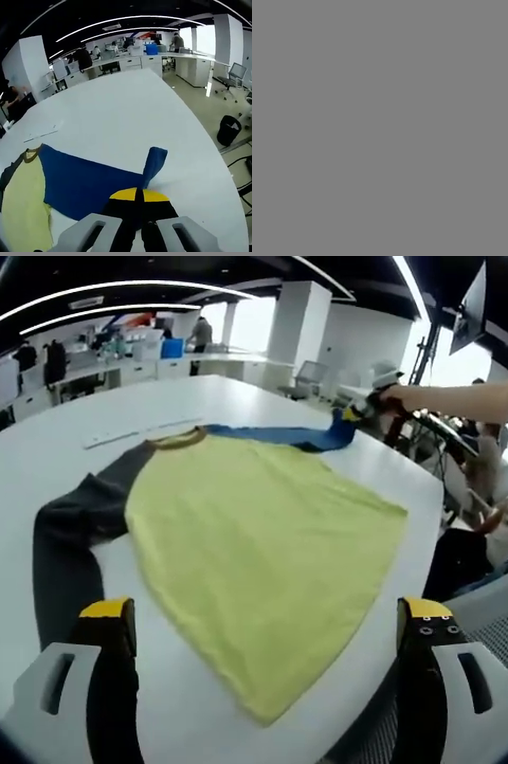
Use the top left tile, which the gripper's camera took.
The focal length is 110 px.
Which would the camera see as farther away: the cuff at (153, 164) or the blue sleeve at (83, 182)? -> the blue sleeve
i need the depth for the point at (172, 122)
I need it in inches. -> about 10.9 in
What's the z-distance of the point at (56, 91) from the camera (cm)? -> about 243.0 cm
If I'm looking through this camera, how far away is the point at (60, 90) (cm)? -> about 253.0 cm
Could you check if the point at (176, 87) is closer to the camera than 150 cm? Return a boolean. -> false
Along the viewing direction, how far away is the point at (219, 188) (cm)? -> about 12.0 cm
